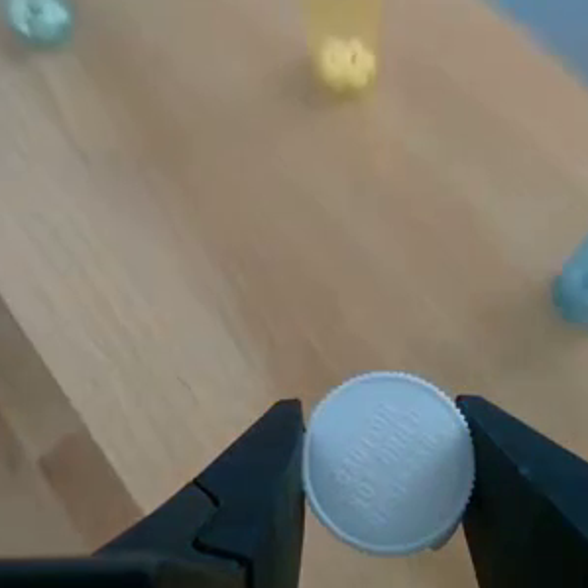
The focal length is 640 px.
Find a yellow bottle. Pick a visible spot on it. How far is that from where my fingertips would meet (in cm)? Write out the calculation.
Where the fingertips would meet: at (384, 423), depth ~ 10.9 cm
Yellow bottle: at (347, 20), depth ~ 19.2 cm
Forward = object depth - fingertip depth = 19.2 - 10.9 = 8.3 cm
Right of the fingertips ~ -0.3 cm
Down from the fingertips ~ -10.7 cm
Distance = sqrt(forward**2 + right**2 + down**2) = sqrt(8.3**2 + (-0.3)**2 + (-10.7)**2) = 13.5 cm
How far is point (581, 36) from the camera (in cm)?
139.5
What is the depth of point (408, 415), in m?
0.09
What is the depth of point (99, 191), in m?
0.22
